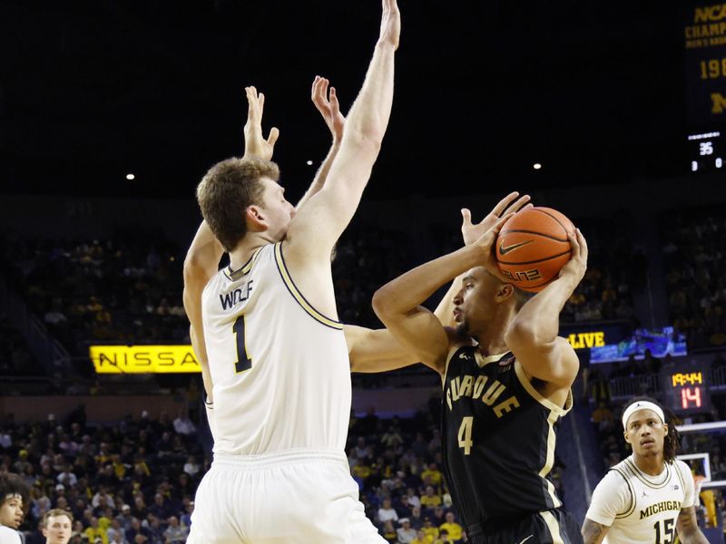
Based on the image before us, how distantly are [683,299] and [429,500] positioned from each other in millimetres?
9888

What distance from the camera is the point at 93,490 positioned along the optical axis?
19750 millimetres

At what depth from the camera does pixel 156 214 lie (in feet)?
90.7

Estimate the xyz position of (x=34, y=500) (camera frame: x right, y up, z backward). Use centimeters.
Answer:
(-595, -413, -1817)

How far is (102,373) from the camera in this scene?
77.2 ft

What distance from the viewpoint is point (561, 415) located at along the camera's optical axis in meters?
4.10

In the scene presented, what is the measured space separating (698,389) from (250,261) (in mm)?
18795

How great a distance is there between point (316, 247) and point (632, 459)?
462cm

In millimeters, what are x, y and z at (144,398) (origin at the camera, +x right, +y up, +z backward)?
(-5259, -3050, -24203)

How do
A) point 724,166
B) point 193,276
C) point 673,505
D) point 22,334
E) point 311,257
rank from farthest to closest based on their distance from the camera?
point 22,334
point 724,166
point 673,505
point 193,276
point 311,257

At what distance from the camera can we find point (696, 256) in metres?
26.7

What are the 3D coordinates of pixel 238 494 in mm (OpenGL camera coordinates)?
(-418, -746, -3365)

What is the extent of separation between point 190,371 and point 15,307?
4.46 m

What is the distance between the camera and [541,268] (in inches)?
156

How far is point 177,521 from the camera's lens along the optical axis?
18.0 m

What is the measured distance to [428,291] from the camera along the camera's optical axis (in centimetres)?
398

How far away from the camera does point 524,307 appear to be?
3891 mm

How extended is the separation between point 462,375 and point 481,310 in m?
0.30

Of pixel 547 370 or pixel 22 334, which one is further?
pixel 22 334

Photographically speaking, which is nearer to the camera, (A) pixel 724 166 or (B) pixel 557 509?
(B) pixel 557 509

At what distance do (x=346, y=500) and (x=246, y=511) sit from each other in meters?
0.33

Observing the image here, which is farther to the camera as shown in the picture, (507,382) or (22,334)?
(22,334)

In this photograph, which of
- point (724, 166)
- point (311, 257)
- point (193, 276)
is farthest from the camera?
point (724, 166)
